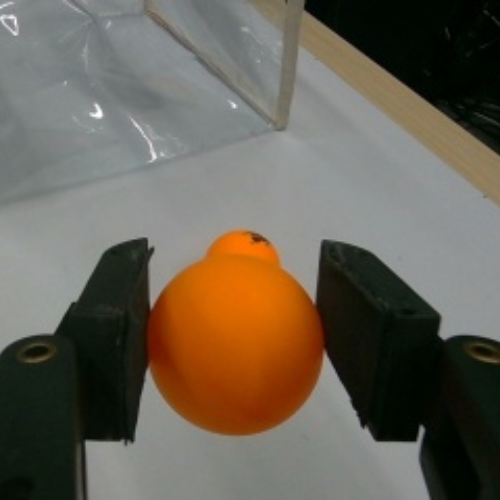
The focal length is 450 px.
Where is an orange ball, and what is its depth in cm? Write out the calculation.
Position in the image: (236, 336)
Edge pixels: (171, 282), (297, 407)
Size in the image = sqrt((297 - 171)^2 + (407 - 282)^2) = 177 px
Real size: about 3.4 cm
Depth = focal length * real size / size in the image = 450 * 3.4 / 177 = 8.6 cm
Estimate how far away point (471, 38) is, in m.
1.592
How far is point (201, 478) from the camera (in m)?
0.188
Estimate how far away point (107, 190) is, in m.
0.284
